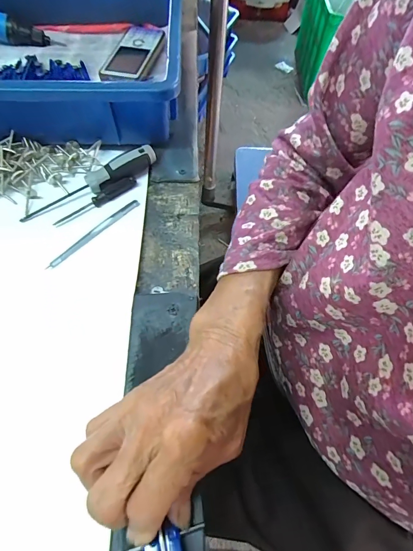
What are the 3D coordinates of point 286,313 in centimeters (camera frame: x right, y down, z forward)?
(6.1, 2.9, 24.6)

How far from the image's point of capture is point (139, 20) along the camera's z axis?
1.757 feet

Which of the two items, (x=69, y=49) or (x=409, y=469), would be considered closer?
(x=409, y=469)

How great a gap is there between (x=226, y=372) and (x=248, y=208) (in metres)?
0.145

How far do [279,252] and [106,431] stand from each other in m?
0.161

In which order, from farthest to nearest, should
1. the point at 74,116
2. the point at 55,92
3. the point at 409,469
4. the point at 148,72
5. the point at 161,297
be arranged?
the point at 148,72, the point at 74,116, the point at 55,92, the point at 161,297, the point at 409,469

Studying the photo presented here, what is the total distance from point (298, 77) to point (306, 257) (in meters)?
1.892

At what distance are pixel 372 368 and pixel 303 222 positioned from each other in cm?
11.4

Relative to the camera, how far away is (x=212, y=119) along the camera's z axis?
2.908ft

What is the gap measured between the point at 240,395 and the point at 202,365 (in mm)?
27

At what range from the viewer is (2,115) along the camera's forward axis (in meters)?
0.335

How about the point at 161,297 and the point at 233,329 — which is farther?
the point at 161,297

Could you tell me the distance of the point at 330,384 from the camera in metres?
0.235

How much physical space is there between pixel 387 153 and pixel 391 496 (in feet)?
0.667

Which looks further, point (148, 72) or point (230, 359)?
point (148, 72)

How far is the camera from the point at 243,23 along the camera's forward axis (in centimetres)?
206.0

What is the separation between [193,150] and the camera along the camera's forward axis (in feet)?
1.214

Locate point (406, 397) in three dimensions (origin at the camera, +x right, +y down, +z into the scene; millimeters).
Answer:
(108, 66, 176)

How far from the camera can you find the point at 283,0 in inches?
80.91

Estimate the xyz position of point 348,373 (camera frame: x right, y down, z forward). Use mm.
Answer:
(95, 66, 218)

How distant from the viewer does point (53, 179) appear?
34.2 centimetres

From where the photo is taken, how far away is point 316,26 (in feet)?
4.835

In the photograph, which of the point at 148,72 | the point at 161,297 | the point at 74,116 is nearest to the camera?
the point at 161,297
